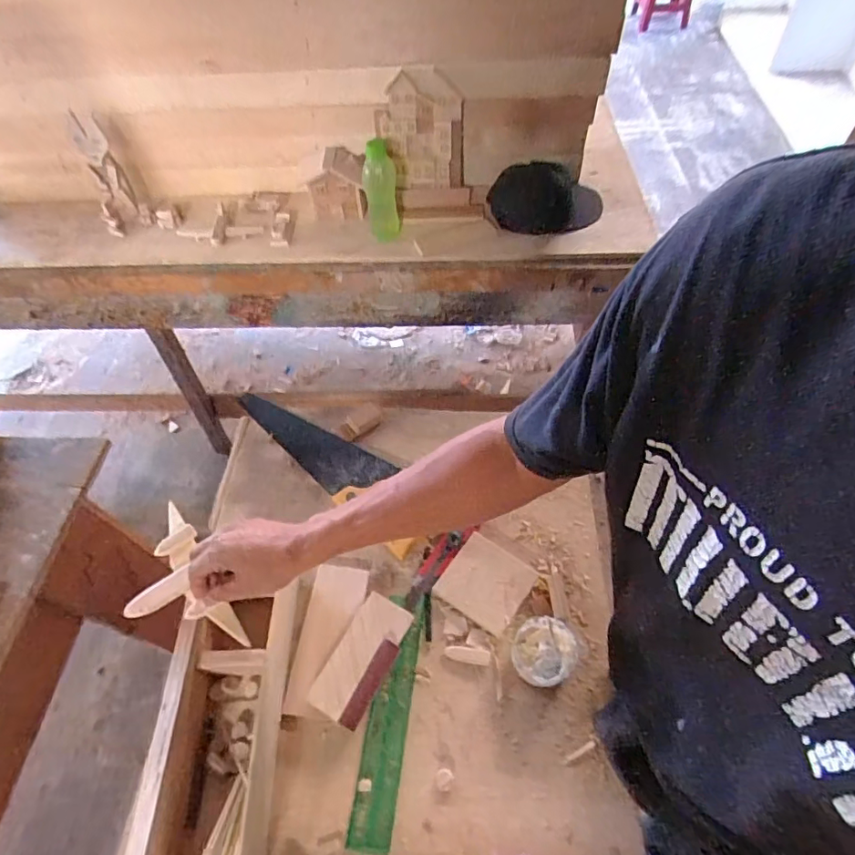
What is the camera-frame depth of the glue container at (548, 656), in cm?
58.0
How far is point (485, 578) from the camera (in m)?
0.64
